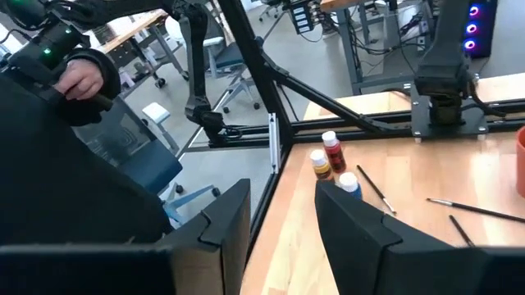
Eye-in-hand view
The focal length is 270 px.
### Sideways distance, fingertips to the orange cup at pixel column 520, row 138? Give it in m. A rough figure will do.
About 0.36m right.

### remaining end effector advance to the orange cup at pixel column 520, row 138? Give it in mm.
260mm.

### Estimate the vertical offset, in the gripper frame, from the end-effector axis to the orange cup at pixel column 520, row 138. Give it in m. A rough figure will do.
It's 0.07m down.

